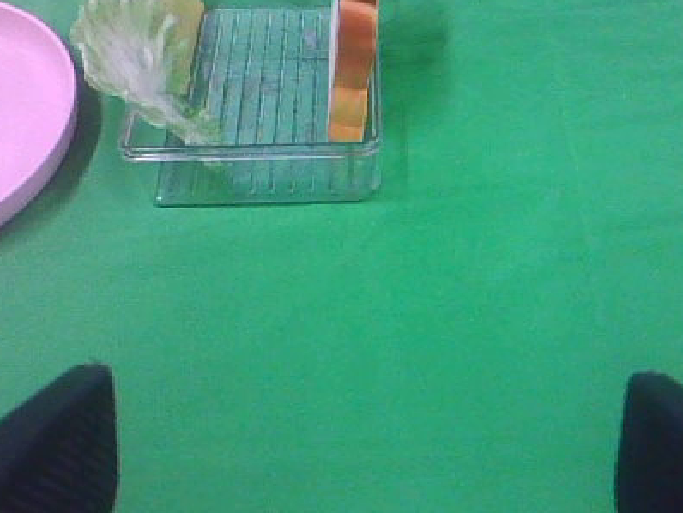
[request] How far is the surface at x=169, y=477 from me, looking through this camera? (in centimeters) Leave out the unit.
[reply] 37
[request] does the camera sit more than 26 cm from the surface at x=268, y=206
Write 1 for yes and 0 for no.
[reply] 1
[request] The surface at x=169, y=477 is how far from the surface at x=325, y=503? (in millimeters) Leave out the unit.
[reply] 66
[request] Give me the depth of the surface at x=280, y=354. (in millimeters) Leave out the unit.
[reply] 400
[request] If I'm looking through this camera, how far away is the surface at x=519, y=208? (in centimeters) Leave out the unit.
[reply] 45
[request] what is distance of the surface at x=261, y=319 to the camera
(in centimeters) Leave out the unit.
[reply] 41
